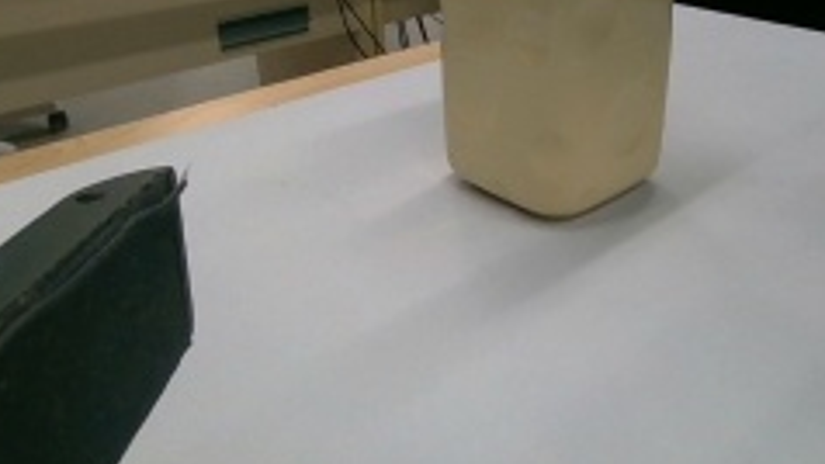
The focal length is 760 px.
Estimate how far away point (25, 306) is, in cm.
6.4
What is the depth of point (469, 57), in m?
0.318
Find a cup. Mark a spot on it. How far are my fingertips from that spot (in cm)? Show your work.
Where the fingertips would meet: at (526, 198), depth ≈ 11.4 cm
Cup: at (559, 81), depth ≈ 29.3 cm
Ahead = object depth − fingertip depth = 29.3 − 11.4 = 17.9 cm
Right of the fingertips ≈ 2.8 cm
Down from the fingertips ≈ -3.3 cm
Distance = √(ahead² + right² + down²) = √(17.9² + 2.8² + (-3.3)²) = 18.4 cm
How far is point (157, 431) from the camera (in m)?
0.218
